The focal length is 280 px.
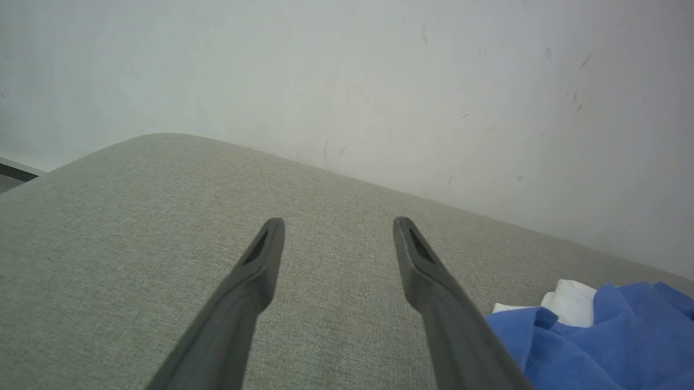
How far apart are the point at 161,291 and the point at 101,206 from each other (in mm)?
136

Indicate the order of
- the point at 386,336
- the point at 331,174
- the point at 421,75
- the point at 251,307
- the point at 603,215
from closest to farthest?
the point at 251,307, the point at 386,336, the point at 331,174, the point at 421,75, the point at 603,215

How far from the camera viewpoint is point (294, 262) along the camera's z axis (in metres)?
0.25

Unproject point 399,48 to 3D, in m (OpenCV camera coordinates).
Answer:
(0.089, -0.248, 0.466)

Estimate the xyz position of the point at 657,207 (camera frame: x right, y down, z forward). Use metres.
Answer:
(0.612, 0.026, 0.524)

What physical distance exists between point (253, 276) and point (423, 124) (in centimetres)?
50.0

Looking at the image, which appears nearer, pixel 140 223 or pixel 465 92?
pixel 140 223

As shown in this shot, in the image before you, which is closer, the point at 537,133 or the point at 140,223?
the point at 140,223

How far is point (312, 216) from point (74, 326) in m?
0.21

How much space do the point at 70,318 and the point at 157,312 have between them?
5.3cm

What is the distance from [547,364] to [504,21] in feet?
1.55

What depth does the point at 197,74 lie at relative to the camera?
1.776ft

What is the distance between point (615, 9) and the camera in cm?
38.7

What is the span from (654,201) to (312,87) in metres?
0.70

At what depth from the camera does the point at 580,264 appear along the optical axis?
37.3cm

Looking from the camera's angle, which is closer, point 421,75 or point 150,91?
point 421,75

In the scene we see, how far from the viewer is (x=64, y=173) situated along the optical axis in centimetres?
31.8

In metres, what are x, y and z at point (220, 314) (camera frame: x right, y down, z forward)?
(-0.029, 0.028, 0.066)

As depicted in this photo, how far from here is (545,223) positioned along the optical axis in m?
0.58

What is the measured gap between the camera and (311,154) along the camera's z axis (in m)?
0.59

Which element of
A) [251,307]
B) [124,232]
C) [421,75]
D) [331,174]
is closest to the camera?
[251,307]

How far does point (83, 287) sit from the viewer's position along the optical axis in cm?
19.8

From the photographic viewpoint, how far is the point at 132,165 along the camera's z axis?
347 mm
